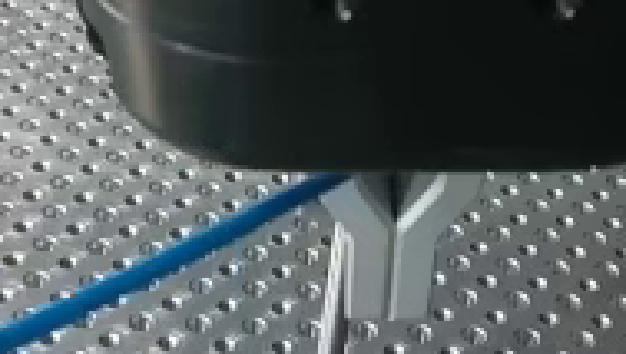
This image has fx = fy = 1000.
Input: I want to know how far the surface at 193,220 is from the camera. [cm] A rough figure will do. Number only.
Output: 40
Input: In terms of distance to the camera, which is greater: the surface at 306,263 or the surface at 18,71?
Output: surface at 18,71
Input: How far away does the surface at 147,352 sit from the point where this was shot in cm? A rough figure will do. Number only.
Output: 34
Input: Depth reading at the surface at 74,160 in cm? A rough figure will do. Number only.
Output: 43
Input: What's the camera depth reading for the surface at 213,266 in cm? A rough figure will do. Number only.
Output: 38
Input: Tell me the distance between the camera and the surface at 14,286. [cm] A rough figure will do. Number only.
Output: 36
